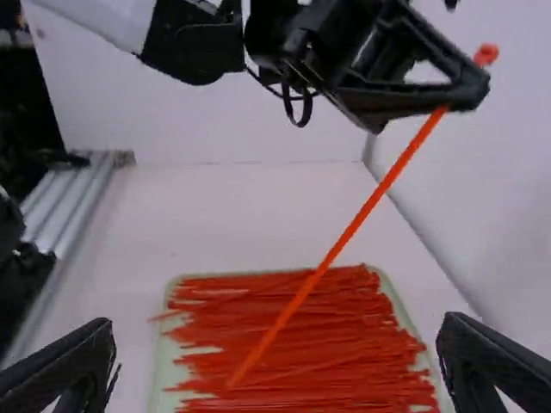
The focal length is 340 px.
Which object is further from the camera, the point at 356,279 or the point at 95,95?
the point at 95,95

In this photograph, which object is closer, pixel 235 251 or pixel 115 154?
pixel 235 251

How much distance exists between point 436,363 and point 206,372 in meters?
0.316

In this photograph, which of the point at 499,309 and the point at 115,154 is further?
the point at 115,154

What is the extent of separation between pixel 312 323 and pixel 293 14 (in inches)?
16.05

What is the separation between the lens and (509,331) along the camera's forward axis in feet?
1.695

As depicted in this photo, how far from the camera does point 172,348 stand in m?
0.463

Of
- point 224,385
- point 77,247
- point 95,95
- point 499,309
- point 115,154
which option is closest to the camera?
point 224,385

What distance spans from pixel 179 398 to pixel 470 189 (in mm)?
564

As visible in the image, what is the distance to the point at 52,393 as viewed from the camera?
0.228ft

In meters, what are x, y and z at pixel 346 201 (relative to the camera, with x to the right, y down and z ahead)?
(0.165, -0.021, 0.798)

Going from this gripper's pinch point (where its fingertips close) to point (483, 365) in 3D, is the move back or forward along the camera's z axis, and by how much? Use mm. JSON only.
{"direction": "back", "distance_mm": 19}

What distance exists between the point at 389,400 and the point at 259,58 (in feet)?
1.373

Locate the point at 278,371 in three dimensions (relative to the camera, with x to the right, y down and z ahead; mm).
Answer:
(2, 211, 441)

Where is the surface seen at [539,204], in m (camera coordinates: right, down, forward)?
(0.367, -0.009, 0.466)

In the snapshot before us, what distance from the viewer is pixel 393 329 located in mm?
510

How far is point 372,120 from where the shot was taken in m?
0.227

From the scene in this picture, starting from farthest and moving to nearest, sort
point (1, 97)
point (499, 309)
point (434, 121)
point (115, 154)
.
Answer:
point (1, 97)
point (115, 154)
point (499, 309)
point (434, 121)

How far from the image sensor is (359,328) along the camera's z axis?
0.505 m

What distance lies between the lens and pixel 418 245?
0.687 m

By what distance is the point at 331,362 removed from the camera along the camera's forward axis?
45.5cm

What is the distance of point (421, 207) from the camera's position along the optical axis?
73.4 cm

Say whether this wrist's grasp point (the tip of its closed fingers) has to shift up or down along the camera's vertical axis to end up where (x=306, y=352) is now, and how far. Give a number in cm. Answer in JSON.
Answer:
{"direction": "down", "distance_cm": 16.2}

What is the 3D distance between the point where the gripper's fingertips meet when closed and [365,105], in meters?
0.164

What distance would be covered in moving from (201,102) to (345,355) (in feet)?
2.076

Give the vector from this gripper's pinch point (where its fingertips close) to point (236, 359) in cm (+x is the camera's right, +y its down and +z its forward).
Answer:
(-5.5, 16.6, 35.8)

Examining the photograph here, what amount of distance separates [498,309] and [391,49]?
0.509m
